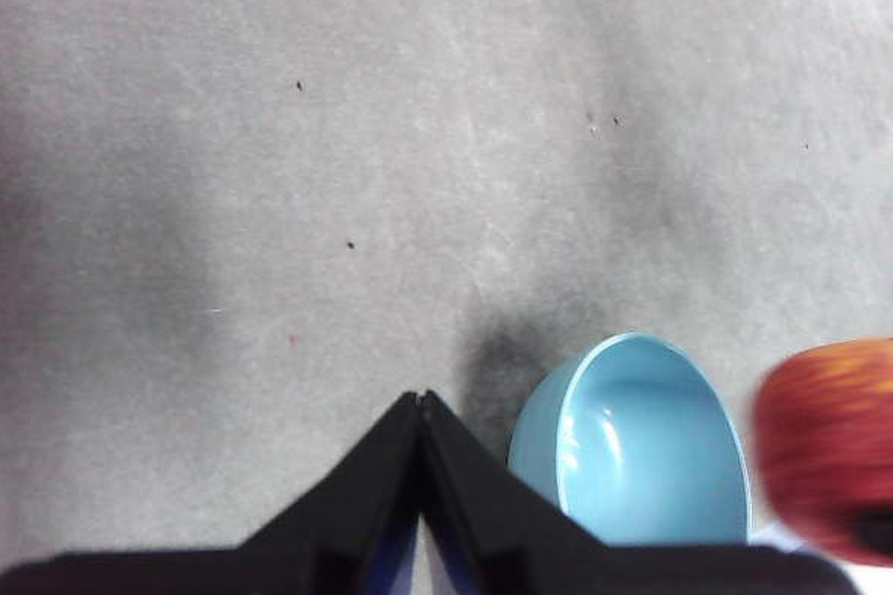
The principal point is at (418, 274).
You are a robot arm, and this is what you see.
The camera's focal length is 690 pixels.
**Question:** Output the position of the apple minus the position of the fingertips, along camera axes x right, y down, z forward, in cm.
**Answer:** [13.8, 1.5, 11.5]

